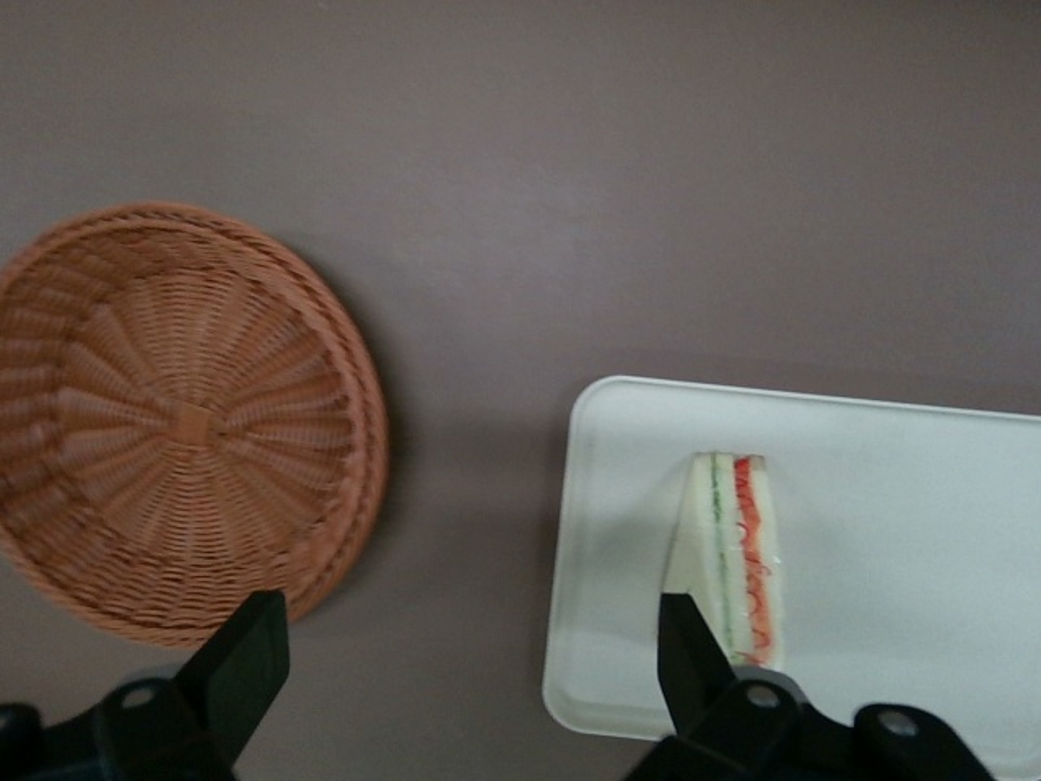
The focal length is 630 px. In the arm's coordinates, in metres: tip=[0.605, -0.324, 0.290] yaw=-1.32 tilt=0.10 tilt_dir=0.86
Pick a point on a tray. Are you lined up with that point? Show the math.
Tray: at (908, 505)
Going straight down, the gripper lands at: (528, 437)
Offset right in the image ≈ 0.266 m
Offset up in the image ≈ -0.047 m
Image right, in the arm's axes = (cos(yaw), sin(yaw)) = (cos(-1.32), sin(-1.32)) = (0.248, -0.969)
Image up, in the arm's axes = (-sin(yaw), cos(yaw)) = (0.969, 0.248)
Move = offset right × image right + offset up × image up = 0.266 × (0.248, -0.969) + (-0.047) × (0.969, 0.248) = (0.020, -0.269) m
Target = tip + move = (0.605, -0.324) + (0.020, -0.269) = (0.625, -0.593) m
Length of the move = √(0.020² + (-0.269)²) = 0.270 m
Lined up (within 0.02 m)? 0.270 ≥ 0.02, so no
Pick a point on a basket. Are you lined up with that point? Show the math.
Basket: at (192, 415)
Going straight down, the gripper lands at: (528, 437)
Offset right in the image ≈ -0.238 m
Offset up in the image ≈ 0.019 m
Image right, in the arm's axes = (cos(yaw), sin(yaw)) = (cos(-1.32), sin(-1.32)) = (0.248, -0.969)
Image up, in the arm's axes = (-sin(yaw), cos(yaw)) = (0.969, 0.248)
Move = offset right × image right + offset up × image up = -0.238 × (0.248, -0.969) + 0.019 × (0.969, 0.248) = (-0.041, 0.235) m
Target = tip + move = (0.605, -0.324) + (-0.041, 0.235) = (0.564, -0.089) m
Length of the move = √((-0.041)² + 0.235²) = 0.239 m
Lined up (within 0.02 m)? 0.239 ≥ 0.02, so no
